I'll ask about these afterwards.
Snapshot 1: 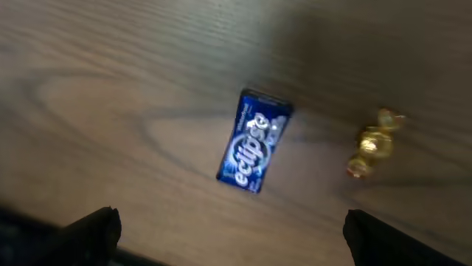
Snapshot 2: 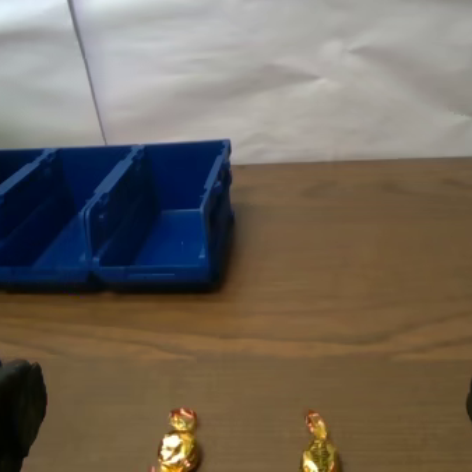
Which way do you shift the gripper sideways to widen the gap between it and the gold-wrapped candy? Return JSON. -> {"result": "left"}
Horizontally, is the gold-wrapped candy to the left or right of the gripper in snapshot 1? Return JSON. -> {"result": "right"}
